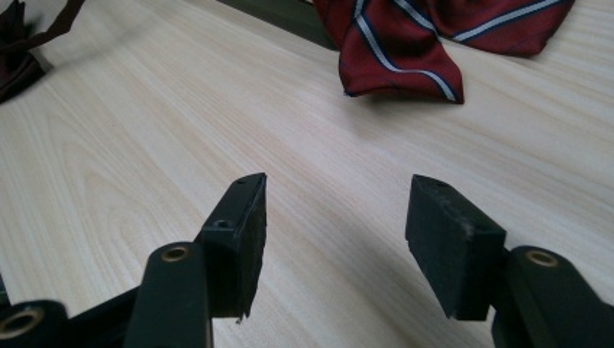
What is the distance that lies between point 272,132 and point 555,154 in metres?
0.14

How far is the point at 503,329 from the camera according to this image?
0.07 m

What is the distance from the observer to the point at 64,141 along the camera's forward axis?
22.3 cm

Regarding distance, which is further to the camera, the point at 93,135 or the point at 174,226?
the point at 93,135

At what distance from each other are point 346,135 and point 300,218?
5.0 centimetres

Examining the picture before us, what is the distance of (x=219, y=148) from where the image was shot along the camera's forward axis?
184mm

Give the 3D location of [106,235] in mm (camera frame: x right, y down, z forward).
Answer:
(-113, 35, 176)

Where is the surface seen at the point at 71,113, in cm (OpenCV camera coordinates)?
(-17.7, -4.5, 23.6)

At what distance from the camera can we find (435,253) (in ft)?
0.27

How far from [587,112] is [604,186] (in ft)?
0.12

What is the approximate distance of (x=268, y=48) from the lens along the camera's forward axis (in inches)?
8.35

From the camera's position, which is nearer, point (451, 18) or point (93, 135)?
point (451, 18)

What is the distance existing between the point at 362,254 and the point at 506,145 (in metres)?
0.08

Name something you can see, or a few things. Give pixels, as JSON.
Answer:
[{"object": "striped tie", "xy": [404, 44]}]

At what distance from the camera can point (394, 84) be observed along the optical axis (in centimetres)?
14.7

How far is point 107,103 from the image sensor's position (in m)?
0.23

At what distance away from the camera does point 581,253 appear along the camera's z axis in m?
0.12
